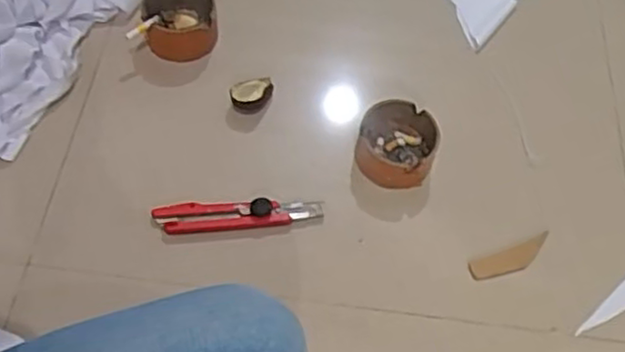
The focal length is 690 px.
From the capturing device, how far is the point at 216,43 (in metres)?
0.80

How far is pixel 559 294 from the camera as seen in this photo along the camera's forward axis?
2.219 ft

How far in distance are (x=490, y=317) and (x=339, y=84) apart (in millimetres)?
293

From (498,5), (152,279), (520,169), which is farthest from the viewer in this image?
(498,5)

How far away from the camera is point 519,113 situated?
791 mm

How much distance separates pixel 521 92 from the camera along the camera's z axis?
810 millimetres

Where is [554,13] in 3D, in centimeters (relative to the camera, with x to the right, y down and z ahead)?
(31.0, -20.9, 88.3)

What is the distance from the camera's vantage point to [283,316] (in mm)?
520

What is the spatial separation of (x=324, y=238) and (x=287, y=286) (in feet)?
0.21

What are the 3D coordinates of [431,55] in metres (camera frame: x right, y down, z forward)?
(0.137, -0.139, 0.790)

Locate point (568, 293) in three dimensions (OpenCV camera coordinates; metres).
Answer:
(0.251, 0.115, 0.678)

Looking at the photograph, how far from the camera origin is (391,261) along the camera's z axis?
0.69 m

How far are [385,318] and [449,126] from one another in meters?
0.23

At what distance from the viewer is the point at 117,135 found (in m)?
0.75

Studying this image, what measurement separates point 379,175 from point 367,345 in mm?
174

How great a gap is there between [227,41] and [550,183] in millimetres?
396

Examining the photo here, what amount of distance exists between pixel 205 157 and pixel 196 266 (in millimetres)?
129

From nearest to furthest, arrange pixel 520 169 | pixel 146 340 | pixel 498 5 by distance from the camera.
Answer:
1. pixel 146 340
2. pixel 520 169
3. pixel 498 5

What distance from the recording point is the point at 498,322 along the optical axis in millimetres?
660

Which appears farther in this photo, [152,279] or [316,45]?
[316,45]

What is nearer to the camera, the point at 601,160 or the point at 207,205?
the point at 207,205

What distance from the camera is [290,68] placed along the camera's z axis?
0.77 meters

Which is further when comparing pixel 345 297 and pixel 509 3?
pixel 509 3
